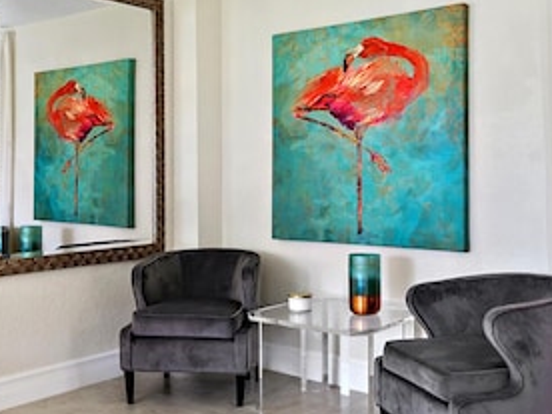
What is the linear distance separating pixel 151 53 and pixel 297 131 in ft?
3.65

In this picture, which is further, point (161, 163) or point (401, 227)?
point (161, 163)

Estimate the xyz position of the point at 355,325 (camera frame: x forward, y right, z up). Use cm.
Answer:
(347, 38, -56)

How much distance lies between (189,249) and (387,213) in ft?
4.56

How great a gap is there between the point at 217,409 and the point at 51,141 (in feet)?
5.89

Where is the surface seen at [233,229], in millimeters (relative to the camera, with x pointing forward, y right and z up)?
(4902, -290, -144)

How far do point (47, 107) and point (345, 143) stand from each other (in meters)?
1.74

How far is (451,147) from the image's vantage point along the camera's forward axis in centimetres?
377

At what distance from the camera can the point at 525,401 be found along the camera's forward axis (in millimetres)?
2804

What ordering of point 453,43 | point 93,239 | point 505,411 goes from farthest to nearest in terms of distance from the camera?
point 93,239 > point 453,43 > point 505,411

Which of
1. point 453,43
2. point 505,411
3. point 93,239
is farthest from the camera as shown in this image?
point 93,239

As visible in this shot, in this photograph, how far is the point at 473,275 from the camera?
3.74 metres

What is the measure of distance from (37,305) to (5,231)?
1.56ft

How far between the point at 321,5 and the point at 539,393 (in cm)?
261

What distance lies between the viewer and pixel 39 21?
410 cm

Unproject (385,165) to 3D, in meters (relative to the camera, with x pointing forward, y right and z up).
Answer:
(4.05, 0.61, 0.24)

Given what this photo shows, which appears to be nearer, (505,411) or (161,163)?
(505,411)

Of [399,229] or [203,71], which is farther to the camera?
[203,71]

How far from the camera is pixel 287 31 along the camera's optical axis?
4547mm

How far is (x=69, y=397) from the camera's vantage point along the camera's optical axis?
4.19 metres

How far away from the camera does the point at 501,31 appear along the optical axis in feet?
11.9

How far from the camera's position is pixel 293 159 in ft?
14.8

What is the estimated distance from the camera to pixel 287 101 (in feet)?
14.8
